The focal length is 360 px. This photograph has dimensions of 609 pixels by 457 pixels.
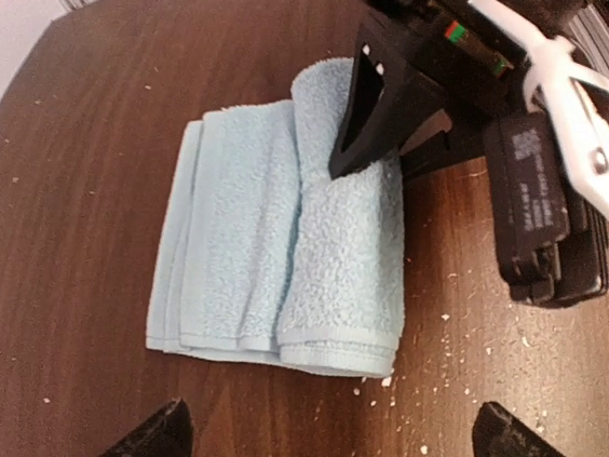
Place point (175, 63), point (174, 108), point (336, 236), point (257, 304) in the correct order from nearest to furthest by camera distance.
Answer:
point (336, 236)
point (257, 304)
point (174, 108)
point (175, 63)

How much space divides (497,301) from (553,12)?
140 millimetres

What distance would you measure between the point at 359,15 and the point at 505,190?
0.265m

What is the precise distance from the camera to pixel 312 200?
171mm

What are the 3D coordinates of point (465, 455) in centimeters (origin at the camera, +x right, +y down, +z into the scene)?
(7.8, 11.1, 14.1)

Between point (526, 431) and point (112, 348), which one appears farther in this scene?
point (112, 348)

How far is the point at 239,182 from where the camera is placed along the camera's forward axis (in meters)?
0.208

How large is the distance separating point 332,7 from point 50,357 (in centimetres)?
36.8

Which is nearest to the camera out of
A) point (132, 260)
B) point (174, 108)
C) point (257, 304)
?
point (257, 304)

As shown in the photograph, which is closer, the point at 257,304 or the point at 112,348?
the point at 257,304

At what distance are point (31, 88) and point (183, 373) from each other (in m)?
0.435

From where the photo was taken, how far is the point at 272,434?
16.5cm

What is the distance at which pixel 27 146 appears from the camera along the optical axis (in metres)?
0.311

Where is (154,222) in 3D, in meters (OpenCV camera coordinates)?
(-0.100, -0.005, 0.230)

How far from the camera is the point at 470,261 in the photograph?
180 mm

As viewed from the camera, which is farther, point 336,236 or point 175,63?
point 175,63

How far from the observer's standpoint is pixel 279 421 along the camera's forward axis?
0.548 feet

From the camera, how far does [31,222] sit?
263 millimetres

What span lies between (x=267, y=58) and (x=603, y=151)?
263 mm

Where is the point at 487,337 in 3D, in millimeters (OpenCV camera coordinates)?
(93, 55, 163)

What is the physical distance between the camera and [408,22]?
0.350ft

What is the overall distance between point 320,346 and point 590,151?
11.1 centimetres

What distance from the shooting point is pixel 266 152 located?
210mm
